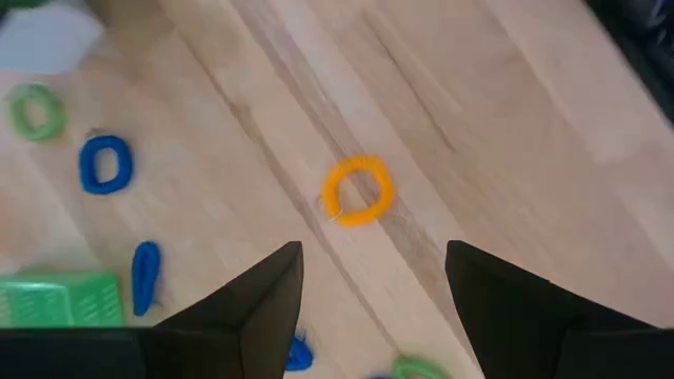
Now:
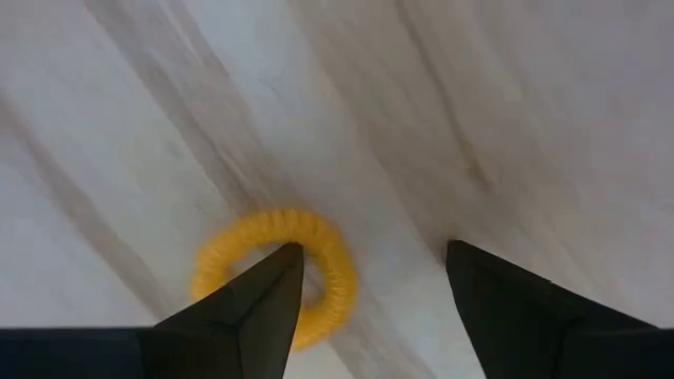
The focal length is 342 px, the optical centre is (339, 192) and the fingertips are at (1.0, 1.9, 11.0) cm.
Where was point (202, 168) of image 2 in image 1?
[321, 137]
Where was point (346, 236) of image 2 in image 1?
[389, 172]
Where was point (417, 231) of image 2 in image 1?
[422, 172]
